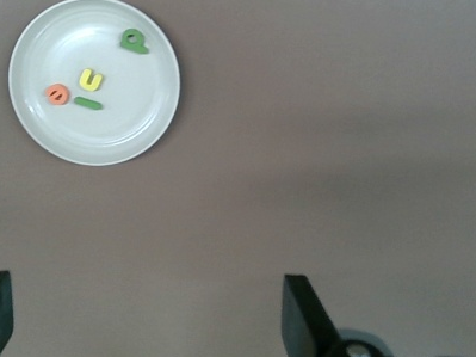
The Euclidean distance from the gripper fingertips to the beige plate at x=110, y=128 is 42 centimeters.
